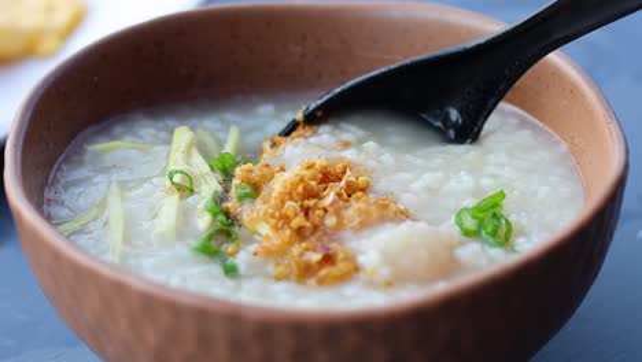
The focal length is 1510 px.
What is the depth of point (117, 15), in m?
0.517
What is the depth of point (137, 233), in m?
0.355
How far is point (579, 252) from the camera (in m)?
0.321
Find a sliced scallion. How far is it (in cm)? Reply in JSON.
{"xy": [486, 221], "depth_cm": 35.0}
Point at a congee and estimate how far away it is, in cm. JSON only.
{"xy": [307, 199], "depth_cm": 35.4}
